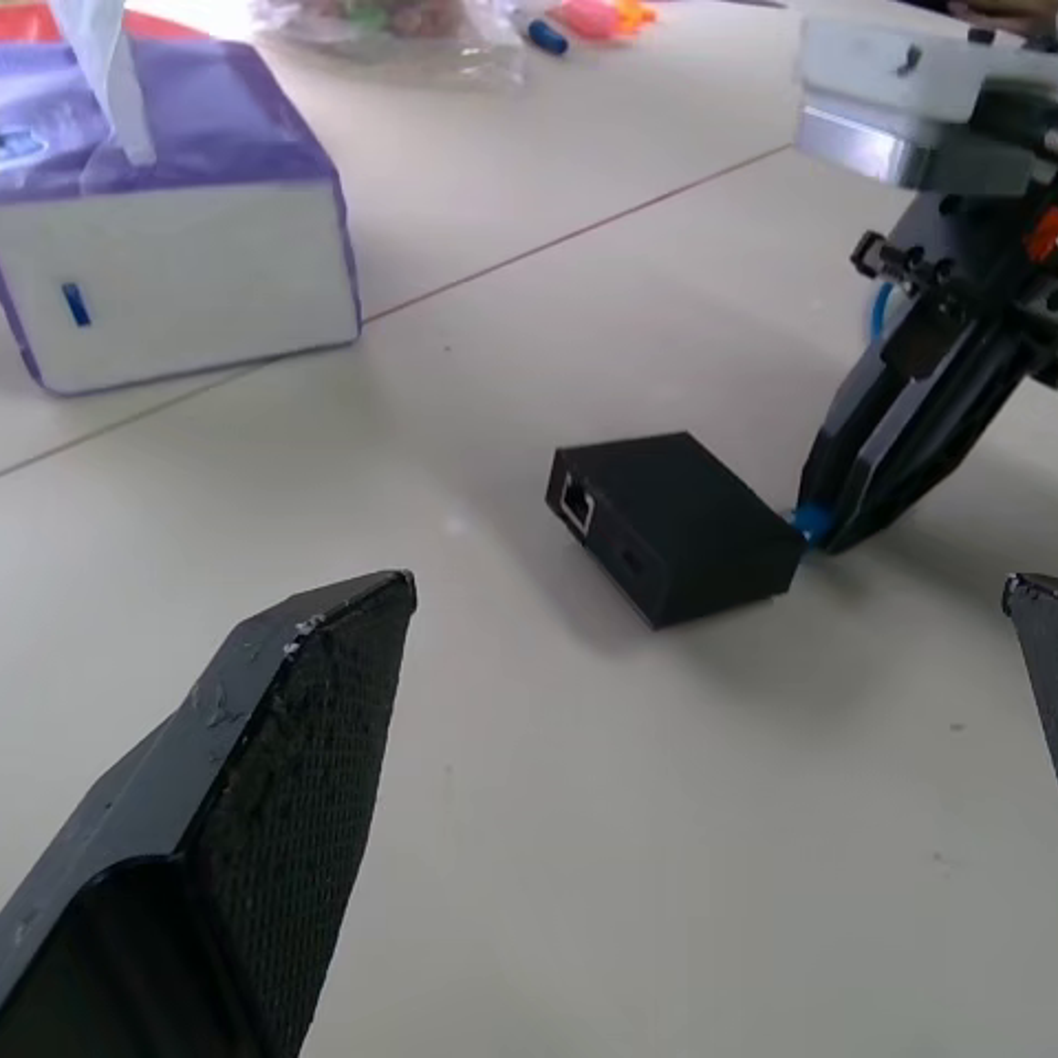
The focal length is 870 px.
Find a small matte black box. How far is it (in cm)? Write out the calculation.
Location: (679, 530)
Edge pixels: (591, 446), (748, 603)
Size in pixels = √((748 − 591)² + (603 − 446)²) = 222 px
Real size ≈ 5.6 cm
Distance from the camera = focal length × real size ÷ size in pixels = 870 × 5.6 ÷ 222 = 21.9 cm
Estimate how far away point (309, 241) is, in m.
0.242
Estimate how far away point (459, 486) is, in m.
0.231
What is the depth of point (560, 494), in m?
0.221
